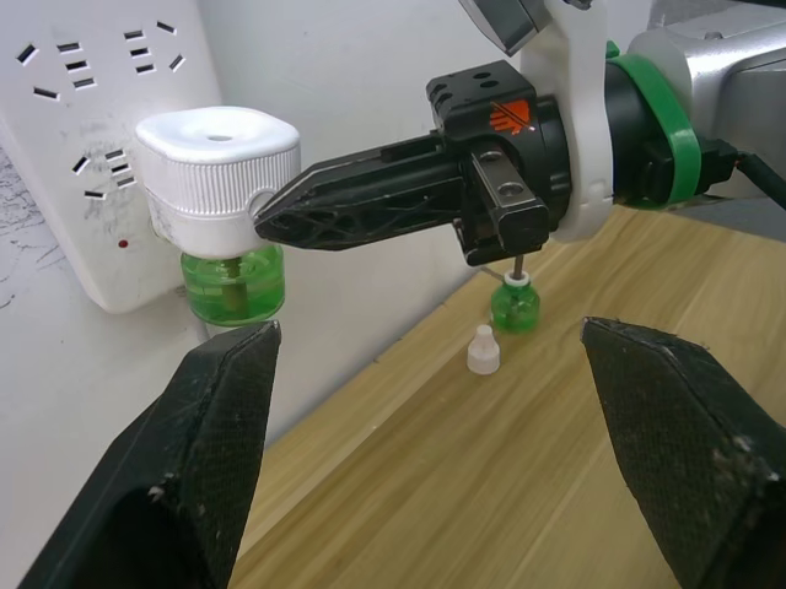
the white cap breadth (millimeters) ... 27
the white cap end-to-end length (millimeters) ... 44
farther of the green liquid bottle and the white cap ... white cap
